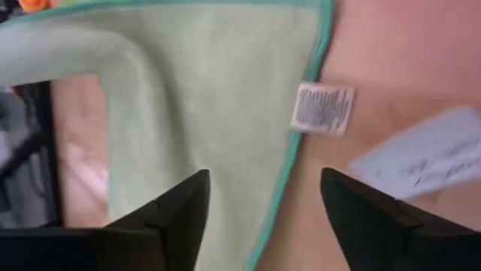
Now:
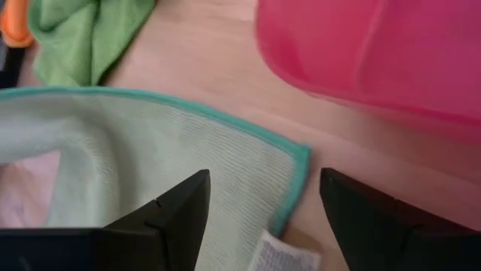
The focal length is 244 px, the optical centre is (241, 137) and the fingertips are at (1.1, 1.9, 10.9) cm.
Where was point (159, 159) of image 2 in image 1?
[193, 63]
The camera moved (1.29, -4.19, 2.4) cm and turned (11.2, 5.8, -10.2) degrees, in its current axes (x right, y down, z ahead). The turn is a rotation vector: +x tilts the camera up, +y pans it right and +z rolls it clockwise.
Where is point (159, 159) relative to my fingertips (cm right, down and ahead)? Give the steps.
Same point in image 1: (193, 63)
Lens distortion: small
Corrected for the turn = (193, 63) rotated by (-11.2, -5.8, 10.2) degrees = (179, 102)
Shift in y = 102 - 159 = -57 px
Pixels from centre = 102 - 137 = -35 px
Depth = (focal length * move down - pixels from centre * move ahead) / shift = (244 * (-4.19) - (-35) * 2.4) / (-57) = (-1022.36 - (-84)) / (-57) = -938.36 / (-57) = 16.5 cm
Right of the camera = (x - centre x) * depth / focal length = (159 - 241) * 16.5 / 244 = -5.5 cm
Down from the camera = (y - centre y) * depth / focal length = (159 - 137) * 16.5 / 244 = 1.5 cm
Offset = (right, down, depth) - fingertips = (-5.5, 1.5, 16.5) - (1.1, 1.9, 10.9) = (-6.6, -0.4, 5.6) cm
Between the fingers? no
